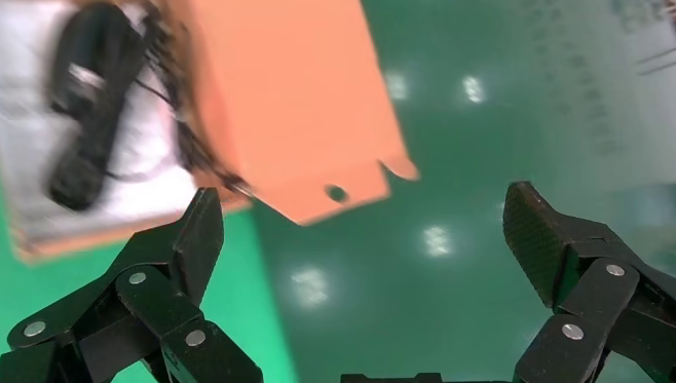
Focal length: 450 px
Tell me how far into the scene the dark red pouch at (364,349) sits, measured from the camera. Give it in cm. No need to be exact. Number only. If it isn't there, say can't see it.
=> can't see it
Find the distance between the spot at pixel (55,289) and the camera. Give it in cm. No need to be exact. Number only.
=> 34
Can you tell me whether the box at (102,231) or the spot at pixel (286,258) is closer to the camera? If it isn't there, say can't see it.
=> box at (102,231)
